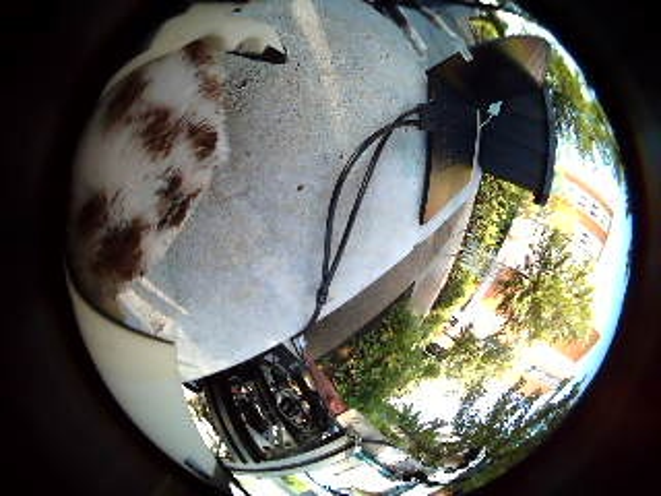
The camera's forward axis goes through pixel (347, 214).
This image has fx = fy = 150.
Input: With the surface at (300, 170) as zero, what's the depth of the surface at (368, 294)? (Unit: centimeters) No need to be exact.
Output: 117
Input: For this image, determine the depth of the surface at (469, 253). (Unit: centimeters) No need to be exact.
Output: 331
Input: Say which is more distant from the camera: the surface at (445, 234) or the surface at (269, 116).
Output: surface at (445, 234)
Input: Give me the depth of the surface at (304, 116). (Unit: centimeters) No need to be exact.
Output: 9
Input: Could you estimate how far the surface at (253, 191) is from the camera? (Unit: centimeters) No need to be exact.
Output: 9
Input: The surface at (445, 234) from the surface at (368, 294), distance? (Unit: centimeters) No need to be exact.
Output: 159
